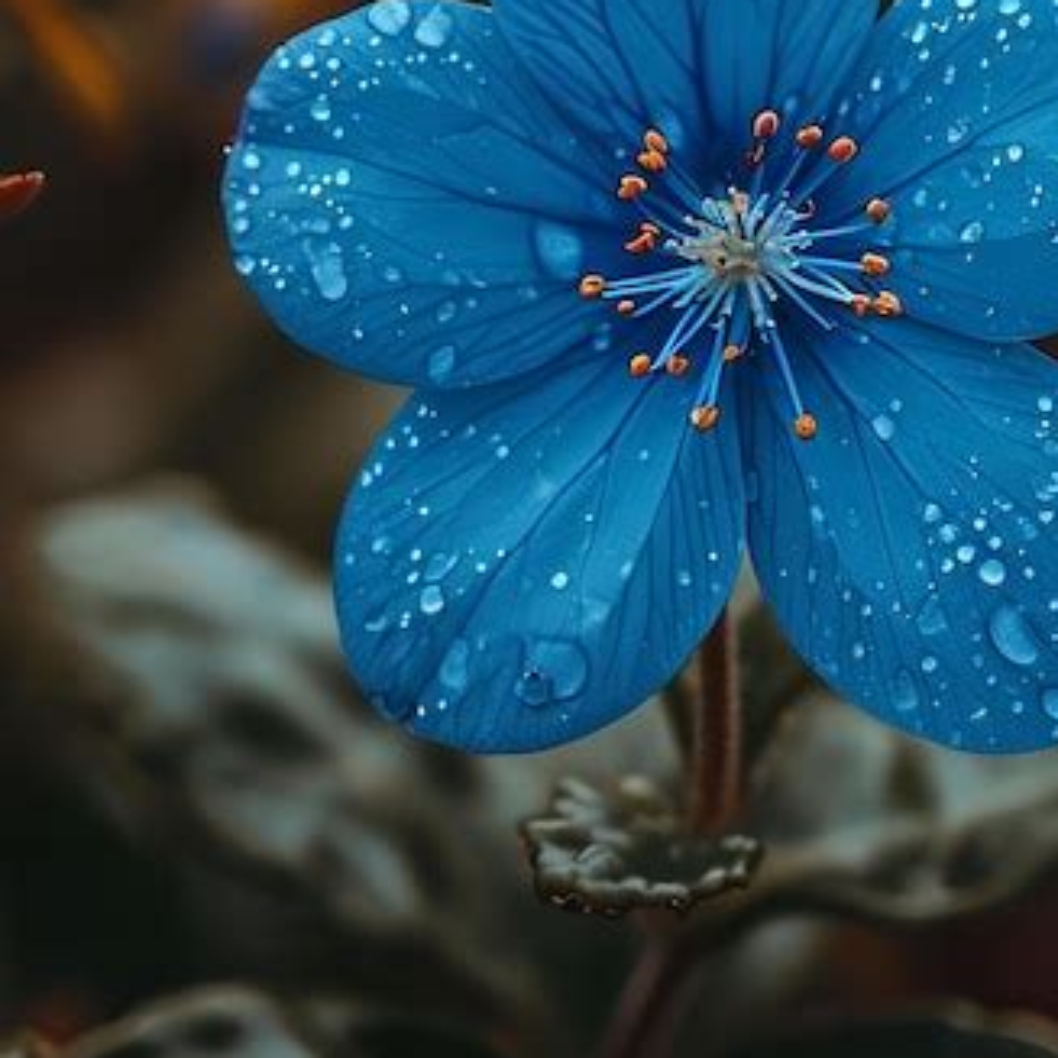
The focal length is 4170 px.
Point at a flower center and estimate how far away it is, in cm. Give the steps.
Pixel: (745, 257)
Endpoints: (629, 363), (884, 198)
Apparent span = √((884 − 629)² + (363 − 198)²) = 304 px
Actual span ≈ 1.2 cm
Distance = focal length × actual span / apparent span = 4170 × 1.2 / 304 = 16.5 cm
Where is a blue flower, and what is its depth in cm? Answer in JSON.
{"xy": [732, 266], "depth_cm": 16.1}
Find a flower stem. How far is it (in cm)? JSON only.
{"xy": [716, 732], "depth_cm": 16.0}
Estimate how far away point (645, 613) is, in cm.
15.1
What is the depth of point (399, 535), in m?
0.152
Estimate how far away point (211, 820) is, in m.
0.180
